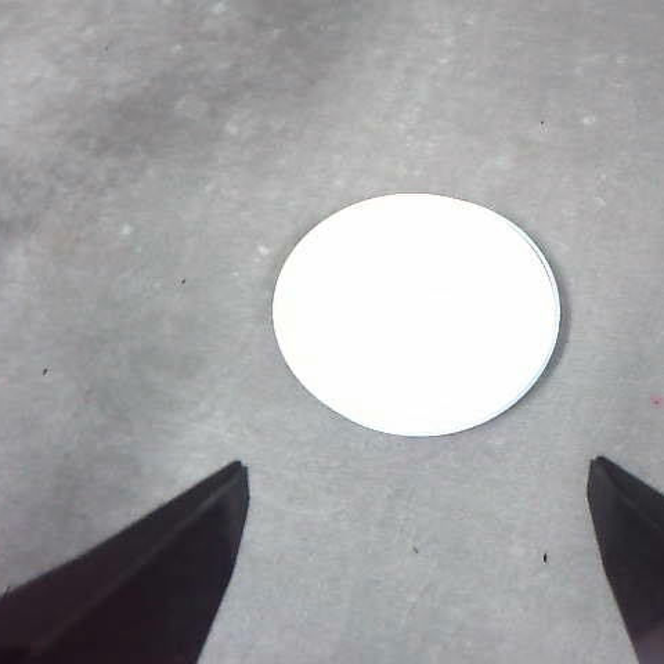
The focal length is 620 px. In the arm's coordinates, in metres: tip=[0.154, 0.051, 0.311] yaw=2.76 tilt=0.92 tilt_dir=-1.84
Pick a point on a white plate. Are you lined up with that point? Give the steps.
White plate: at (417, 305)
Spot straight below the gripper: (481, 635)
Offset right in the image ≈ -0.039 m
Offset up in the image ≈ 0.230 m
Image right, in the arm's axes = (cos(yaw), sin(yaw)) = (cos(2.76), sin(2.76)) = (-0.928, 0.372)
Image up, in the arm's axes = (-sin(yaw), cos(yaw)) = (-0.372, -0.928)
Move = offset right × image right + offset up × image up = -0.039 × (-0.928, 0.372) + 0.230 × (-0.372, -0.928) = (-0.049, -0.228) m
Goal = tip + move = (0.154, 0.051) + (-0.049, -0.228) = (0.105, -0.177) m
Length of the move = √((-0.049)² + (-0.228)²) = 0.233 m
Lined up (within 0.02 m)? 0.233 ≥ 0.02, so no
